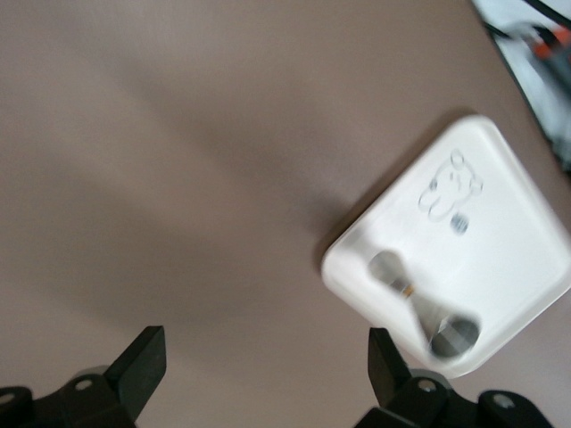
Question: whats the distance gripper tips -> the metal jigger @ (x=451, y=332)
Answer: about 178 mm

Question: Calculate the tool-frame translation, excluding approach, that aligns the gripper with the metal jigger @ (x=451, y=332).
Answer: right by 139 mm, down by 38 mm

